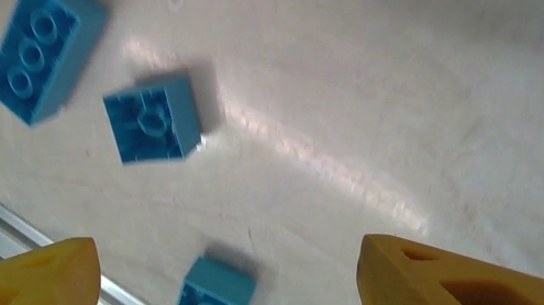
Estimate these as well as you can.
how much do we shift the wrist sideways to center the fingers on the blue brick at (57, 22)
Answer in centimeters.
7.1 to the left
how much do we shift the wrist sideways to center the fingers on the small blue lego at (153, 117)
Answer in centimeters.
3.1 to the left
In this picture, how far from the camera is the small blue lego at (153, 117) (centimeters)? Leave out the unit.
19.1
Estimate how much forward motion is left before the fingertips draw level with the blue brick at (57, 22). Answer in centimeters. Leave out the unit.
11.1
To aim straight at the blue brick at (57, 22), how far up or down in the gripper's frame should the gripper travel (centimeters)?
2.0 up
